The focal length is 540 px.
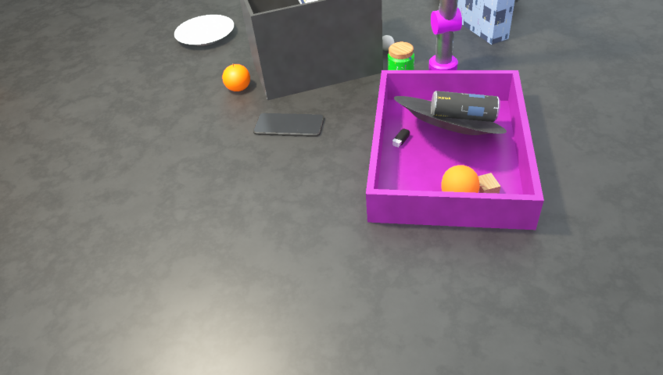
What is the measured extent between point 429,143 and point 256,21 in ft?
1.506

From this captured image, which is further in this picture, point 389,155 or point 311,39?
point 311,39

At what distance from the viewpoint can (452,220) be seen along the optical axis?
966 mm

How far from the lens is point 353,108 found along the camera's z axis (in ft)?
4.123

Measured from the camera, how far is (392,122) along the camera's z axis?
1204 millimetres

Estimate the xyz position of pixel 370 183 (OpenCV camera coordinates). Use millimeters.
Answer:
(70, -6, 965)

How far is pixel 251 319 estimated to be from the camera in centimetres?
87.0

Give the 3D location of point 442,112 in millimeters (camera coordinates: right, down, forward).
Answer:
(228, -154, 1105)

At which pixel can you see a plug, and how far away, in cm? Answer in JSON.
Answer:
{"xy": [401, 137], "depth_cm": 113.5}

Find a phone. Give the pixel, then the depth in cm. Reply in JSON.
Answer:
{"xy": [289, 124], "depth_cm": 122.1}

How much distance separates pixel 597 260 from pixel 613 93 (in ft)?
1.649

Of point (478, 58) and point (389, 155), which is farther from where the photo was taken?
point (478, 58)

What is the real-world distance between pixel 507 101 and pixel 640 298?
537mm

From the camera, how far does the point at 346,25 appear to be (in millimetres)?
1239

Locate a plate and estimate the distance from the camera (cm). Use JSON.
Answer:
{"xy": [204, 30], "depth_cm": 159.3}

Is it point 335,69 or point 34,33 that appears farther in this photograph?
point 34,33

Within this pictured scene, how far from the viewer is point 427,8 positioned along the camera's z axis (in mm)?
1582

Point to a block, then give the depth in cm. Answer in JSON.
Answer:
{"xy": [489, 184], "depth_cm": 101.3}

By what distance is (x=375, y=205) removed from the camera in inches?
38.02

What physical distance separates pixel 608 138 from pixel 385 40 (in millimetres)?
593

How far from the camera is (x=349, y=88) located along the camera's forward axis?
1.318 meters
